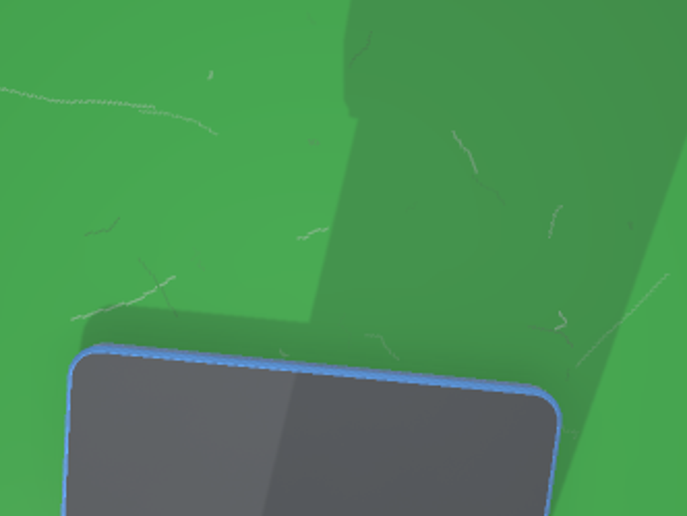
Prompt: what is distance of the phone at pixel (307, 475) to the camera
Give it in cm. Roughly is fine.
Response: roughly 19 centimetres

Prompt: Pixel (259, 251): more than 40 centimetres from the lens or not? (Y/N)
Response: N

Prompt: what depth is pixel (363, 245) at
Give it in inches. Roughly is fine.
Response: roughly 8 inches

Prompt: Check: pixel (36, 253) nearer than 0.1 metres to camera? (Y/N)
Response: N

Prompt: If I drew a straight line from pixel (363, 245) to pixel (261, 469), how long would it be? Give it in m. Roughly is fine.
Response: roughly 0.08 metres

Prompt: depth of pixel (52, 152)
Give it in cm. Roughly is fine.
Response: roughly 19 centimetres

